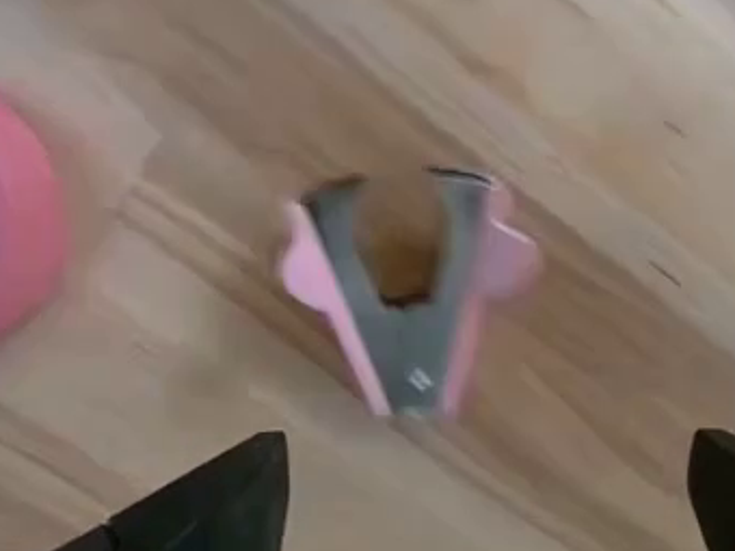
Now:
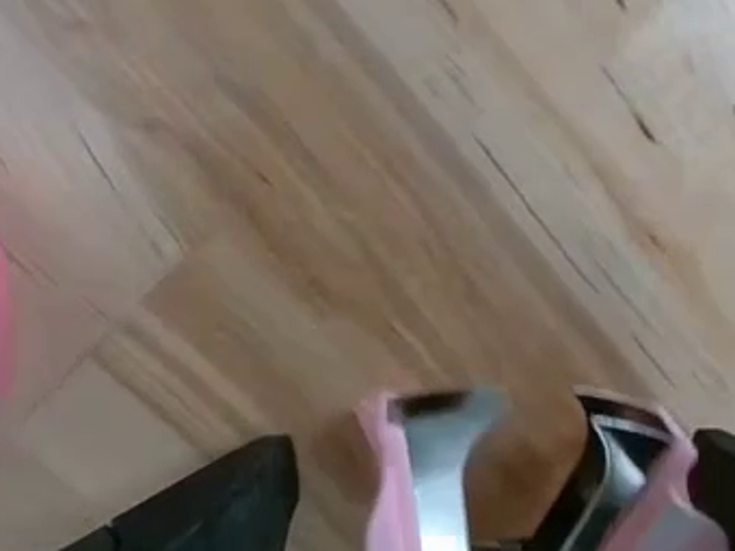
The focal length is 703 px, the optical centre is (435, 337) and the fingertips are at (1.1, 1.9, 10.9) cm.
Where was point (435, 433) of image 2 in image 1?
[330, 209]
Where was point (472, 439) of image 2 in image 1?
[354, 208]
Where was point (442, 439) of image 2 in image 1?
[335, 212]
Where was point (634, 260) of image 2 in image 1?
[469, 85]
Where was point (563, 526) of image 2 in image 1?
[434, 263]
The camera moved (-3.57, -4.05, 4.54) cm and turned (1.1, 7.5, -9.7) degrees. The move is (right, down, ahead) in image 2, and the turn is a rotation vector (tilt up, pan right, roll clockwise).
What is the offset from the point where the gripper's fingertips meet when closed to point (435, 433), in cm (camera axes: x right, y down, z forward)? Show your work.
In image 1: (330, 209)
Lens distortion: small
Without the rotation = (330, 209) rotated by (-1.1, -7.5, 9.7) degrees = (257, 196)
Shift in y = 196 - 433 = -237 px
Pixels from centre = 196 - 337 = -141 px
Depth = (focal length × move down - pixels from centre × move ahead) / shift = (703 × (-4.05) - (-141) × 4.54) / (-237) = (-2847.15 - (-640.14)) / (-237) = -2207.01 / (-237) = 9.3 cm
Right of the camera = (x - centre x) × depth / focal length = (435 - 435) × 9.3 / 703 = 0.0 cm
Down from the camera = (y - centre y) × depth / focal length = (433 - 337) × 9.3 / 703 = 1.3 cm
Offset = (right, down, depth) - fingertips = (0.0, 1.3, 9.3) - (1.1, 1.9, 10.9) = (-1.1, -0.6, -1.6) cm
Between the fingers? maybe
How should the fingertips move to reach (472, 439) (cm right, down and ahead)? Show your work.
In image 1: (354, 208)
Lens distortion: small
Without the rotation = (354, 208) rotated by (-1.1, -7.5, 9.7) degrees = (282, 199)
Shift in y = 199 - 439 = -240 px
Pixels from centre = 199 - 337 = -138 px
Depth = (focal length × move down - pixels from centre × move ahead) / shift = (703 × (-4.05) - (-138) × 4.54) / (-240) = (-2847.15 - (-626.52)) / (-240) = -2220.63 / (-240) = 9.3 cm
Right of the camera = (x - centre x) × depth / focal length = (472 - 435) × 9.3 / 703 = 0.5 cm
Down from the camera = (y - centre y) × depth / focal length = (439 - 337) × 9.3 / 703 = 1.3 cm
Offset = (right, down, depth) - fingertips = (0.5, 1.3, 9.3) - (1.1, 1.9, 10.9) = (-0.6, -0.6, -1.6) cm
Between the fingers? maybe
